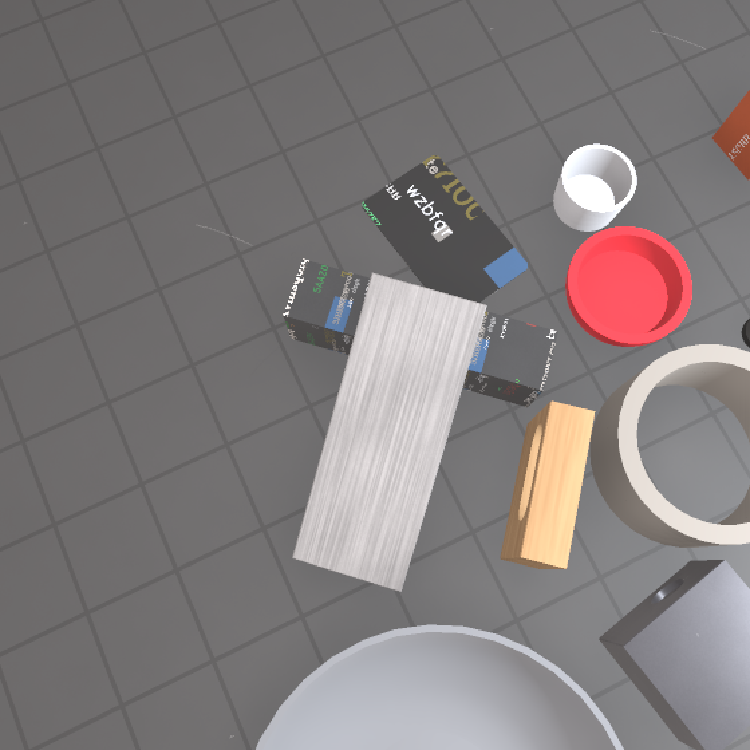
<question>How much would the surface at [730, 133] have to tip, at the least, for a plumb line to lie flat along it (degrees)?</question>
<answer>0 degrees</answer>
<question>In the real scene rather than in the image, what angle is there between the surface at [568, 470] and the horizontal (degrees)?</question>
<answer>0 degrees</answer>
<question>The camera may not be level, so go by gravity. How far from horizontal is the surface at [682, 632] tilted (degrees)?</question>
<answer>0 degrees</answer>
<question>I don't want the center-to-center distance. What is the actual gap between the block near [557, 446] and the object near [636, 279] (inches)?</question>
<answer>2 in</answer>
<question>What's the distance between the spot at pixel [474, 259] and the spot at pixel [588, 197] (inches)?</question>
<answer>3 in</answer>
